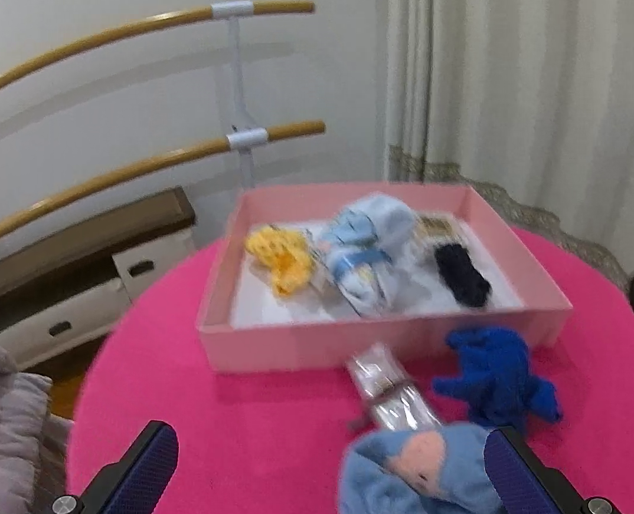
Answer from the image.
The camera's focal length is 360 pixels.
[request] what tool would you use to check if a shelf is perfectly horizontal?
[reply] a spirit level
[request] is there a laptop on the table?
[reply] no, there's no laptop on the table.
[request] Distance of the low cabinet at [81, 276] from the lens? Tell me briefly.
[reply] About 118.8 centimeters.
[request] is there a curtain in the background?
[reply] yes, there's a pale curtain hanging at the back right.
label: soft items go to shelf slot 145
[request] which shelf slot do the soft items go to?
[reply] they go to shelf slot 145.
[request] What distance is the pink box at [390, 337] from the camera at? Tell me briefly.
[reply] About 28.2 centimeters.
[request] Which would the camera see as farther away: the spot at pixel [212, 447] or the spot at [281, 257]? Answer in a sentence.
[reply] The spot at [281, 257] is the more distant one.
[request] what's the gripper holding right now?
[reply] it isn't holding anything, the jaws are open.
